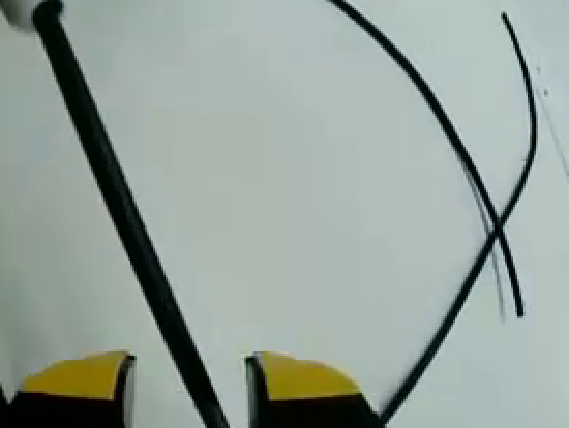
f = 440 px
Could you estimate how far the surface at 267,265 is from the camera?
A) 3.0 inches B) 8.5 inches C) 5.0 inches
B) 8.5 inches
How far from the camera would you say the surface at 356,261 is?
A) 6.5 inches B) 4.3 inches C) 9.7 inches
C) 9.7 inches
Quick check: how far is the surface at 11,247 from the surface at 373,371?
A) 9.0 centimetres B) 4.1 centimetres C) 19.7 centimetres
C) 19.7 centimetres
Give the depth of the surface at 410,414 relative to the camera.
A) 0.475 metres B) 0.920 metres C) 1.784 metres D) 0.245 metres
D) 0.245 metres
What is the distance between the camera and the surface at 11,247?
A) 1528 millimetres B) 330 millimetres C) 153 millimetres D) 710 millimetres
C) 153 millimetres
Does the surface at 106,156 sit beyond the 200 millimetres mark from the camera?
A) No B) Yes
A) No
